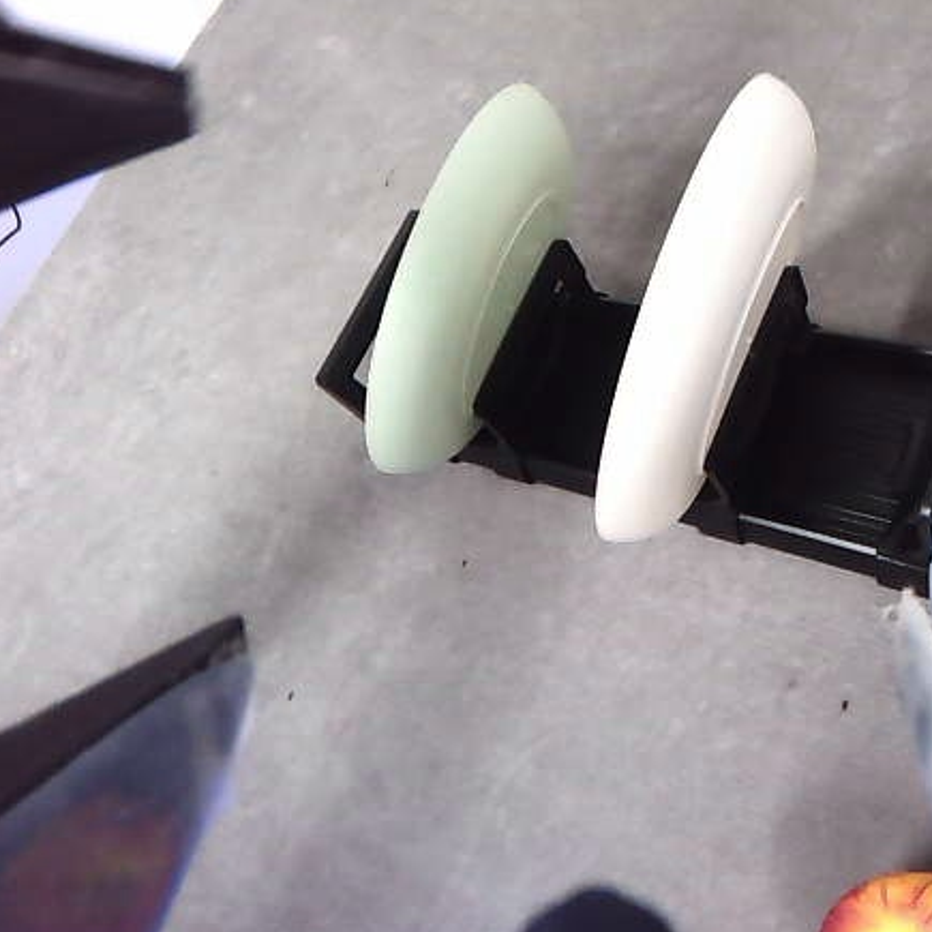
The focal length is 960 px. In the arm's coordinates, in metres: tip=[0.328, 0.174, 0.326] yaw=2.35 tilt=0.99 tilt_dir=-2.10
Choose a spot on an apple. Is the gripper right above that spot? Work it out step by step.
Apple: pixel (909, 930)
Where the gripper would land: (848, 907)
Error right in the picture ≈ 0.018 m
Error up in the picture ≈ -0.008 m
Picture right, in the arm's axes = (cos(yaw), sin(yaw)) = (cos(2.35), sin(2.35)) = (-0.703, 0.711)
Picture up, in the arm's axes = (-sin(yaw), cos(yaw)) = (-0.711, -0.703)
Move = error right × picture right + error up × picture up = 0.018 × (-0.703, 0.711) + (-0.008) × (-0.711, -0.703) = (-0.007, 0.018) m
Goal = tip + move = (0.328, 0.174) + (-0.007, 0.018) = (0.321, 0.192) m
Length of the move = √((-0.007)² + 0.018²) = 0.019 m
Lined up (within 0.02 m)? 0.019 < 0.02, so yes
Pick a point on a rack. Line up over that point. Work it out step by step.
Rack: pixel (845, 451)
Where the gripper would land: (848, 907)
Error right in the picture ≈ 0.023 m
Error up in the picture ≈ 0.202 m
Picture right, in the arm's axes = (cos(yaw), sin(yaw)) = (cos(2.35), sin(2.35)) = (-0.703, 0.711)
Picture up, in the arm's axes = (-sin(yaw), cos(yaw)) = (-0.711, -0.703)
Move = error right × picture right + error up × picture up = 0.023 × (-0.703, 0.711) + 0.202 × (-0.711, -0.703) = (-0.160, -0.126) m
Goal = tip + move = (0.328, 0.174) + (-0.160, -0.126) = (0.168, 0.048) m
Length of the move = √((-0.160)² + (-0.126)²) = 0.204 m
Lined up already (within 0.02 m)? 0.204 ≥ 0.02, so no
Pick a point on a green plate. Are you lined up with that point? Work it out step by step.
Green plate: pixel (470, 268)
Where the gripper would land: (848, 907)
Error right in the picture ≈ -0.104 m
Error up in the picture ≈ 0.231 m
Picture right, in the arm's axes = (cos(yaw), sin(yaw)) = (cos(2.35), sin(2.35)) = (-0.703, 0.711)
Picture up, in the arm's axes = (-sin(yaw), cos(yaw)) = (-0.711, -0.703)
Move = error right × picture right + error up × picture up = -0.104 × (-0.703, 0.711) + 0.231 × (-0.711, -0.703) = (-0.091, -0.236) m
Goal = tip + move = (0.328, 0.174) + (-0.091, -0.236) = (0.237, -0.062) m
Length of the move = √((-0.091)² + (-0.236)²) = 0.253 m
Lined up (within 0.02 m)? 0.253 ≥ 0.02, so no
